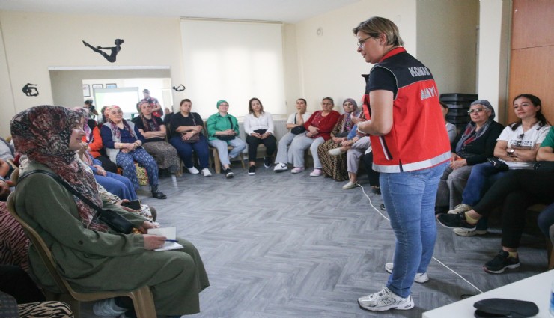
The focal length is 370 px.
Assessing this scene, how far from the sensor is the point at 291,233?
3162 mm

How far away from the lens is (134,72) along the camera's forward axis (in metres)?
6.22

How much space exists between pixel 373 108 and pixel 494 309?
884 mm

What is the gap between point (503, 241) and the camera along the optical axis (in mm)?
2400

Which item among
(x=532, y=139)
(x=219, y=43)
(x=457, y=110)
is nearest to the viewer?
(x=532, y=139)

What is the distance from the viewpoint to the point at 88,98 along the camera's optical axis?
19.8ft

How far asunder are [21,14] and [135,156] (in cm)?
294

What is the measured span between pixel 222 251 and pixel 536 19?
11.5 feet

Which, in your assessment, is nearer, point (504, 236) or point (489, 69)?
point (504, 236)

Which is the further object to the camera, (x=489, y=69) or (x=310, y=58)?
(x=310, y=58)

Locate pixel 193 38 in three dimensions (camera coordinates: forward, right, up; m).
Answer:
(6.48, -1.46, 2.11)

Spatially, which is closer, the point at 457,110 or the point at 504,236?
the point at 504,236

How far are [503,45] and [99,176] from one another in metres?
4.13

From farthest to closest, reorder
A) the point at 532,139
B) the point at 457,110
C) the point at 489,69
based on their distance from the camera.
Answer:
the point at 457,110, the point at 489,69, the point at 532,139

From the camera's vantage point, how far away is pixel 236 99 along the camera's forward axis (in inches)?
271

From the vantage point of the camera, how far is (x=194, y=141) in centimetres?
598

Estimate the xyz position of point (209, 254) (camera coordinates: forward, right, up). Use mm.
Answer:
(2830, -518, -727)

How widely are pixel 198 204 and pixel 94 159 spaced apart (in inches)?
50.8

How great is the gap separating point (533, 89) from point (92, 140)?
4965 mm

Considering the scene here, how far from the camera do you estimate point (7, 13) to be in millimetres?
5410

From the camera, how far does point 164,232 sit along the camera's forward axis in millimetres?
1734

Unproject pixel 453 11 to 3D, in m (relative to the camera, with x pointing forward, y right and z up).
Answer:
(5.21, 2.48, 2.07)

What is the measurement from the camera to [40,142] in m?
1.50
